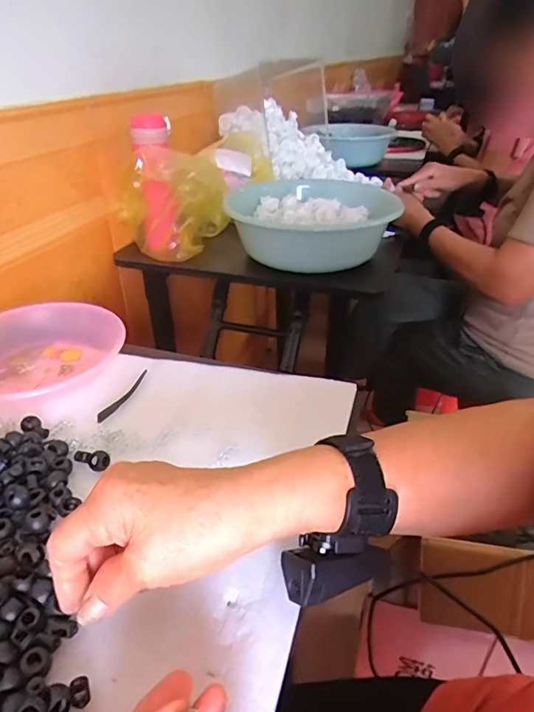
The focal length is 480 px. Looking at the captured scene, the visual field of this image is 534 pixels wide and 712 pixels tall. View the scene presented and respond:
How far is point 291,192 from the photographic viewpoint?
868mm

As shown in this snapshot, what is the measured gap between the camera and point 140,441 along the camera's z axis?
0.443 metres

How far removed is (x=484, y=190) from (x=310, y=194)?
44.0 centimetres

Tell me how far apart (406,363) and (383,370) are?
0.120 meters

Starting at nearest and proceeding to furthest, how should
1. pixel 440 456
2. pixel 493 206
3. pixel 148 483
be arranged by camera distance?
pixel 148 483, pixel 440 456, pixel 493 206

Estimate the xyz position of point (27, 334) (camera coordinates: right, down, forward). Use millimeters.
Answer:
(-284, -25, 568)

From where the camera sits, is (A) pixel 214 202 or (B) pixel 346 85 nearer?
(A) pixel 214 202

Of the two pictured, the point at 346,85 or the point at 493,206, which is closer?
the point at 493,206

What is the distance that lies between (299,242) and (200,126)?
542mm

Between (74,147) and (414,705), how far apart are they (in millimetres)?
838

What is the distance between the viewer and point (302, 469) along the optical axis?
276 millimetres

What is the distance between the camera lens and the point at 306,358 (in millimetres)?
1930

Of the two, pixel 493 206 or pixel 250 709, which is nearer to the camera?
pixel 250 709

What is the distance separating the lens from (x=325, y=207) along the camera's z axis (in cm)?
79.1

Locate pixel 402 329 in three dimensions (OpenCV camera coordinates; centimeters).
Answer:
(32.5, -6.5, 115.2)

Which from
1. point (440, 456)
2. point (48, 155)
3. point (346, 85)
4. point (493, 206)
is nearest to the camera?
point (440, 456)

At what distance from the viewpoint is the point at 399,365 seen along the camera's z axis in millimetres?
1150

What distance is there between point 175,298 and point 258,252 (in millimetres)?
482

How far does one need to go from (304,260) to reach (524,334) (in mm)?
436

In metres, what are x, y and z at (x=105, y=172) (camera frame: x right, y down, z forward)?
(-0.275, -0.313, 0.818)

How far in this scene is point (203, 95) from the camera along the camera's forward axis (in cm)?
102.6

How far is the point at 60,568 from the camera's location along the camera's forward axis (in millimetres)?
267

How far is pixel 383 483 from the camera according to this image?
11.44 inches
